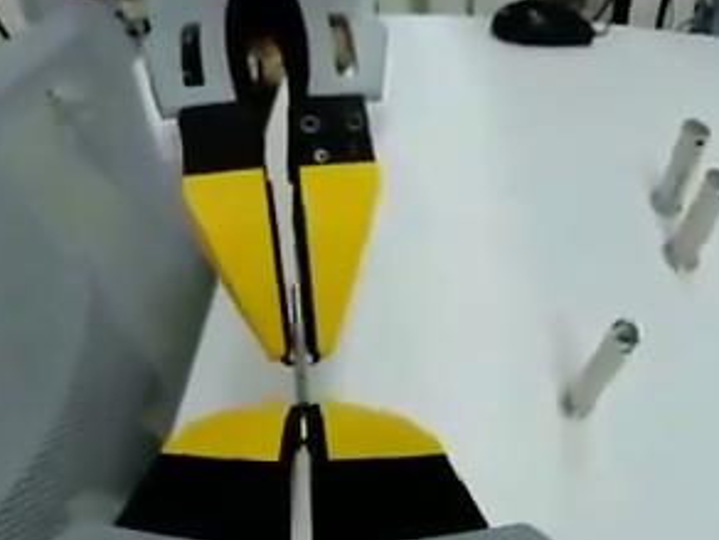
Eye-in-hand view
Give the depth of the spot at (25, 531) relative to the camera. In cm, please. 19.2 centimetres
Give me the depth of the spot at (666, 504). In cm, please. 19.6 centimetres
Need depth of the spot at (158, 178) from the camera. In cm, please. 28.9 centimetres
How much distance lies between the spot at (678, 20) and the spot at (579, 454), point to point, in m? 2.275 metres
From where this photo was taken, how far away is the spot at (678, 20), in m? 1.752 metres
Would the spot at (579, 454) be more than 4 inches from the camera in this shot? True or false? true
